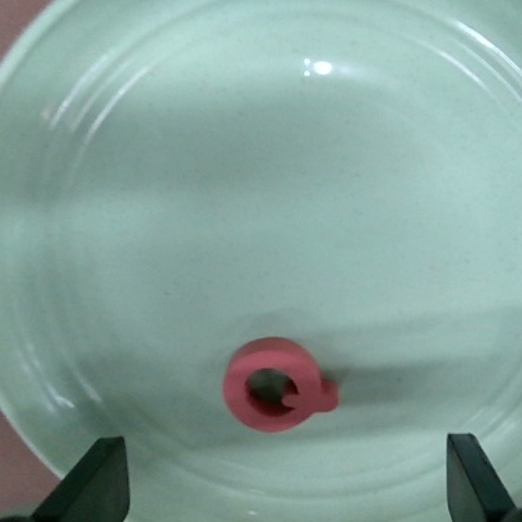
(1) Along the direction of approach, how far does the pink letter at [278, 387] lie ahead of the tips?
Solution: 2.0 cm
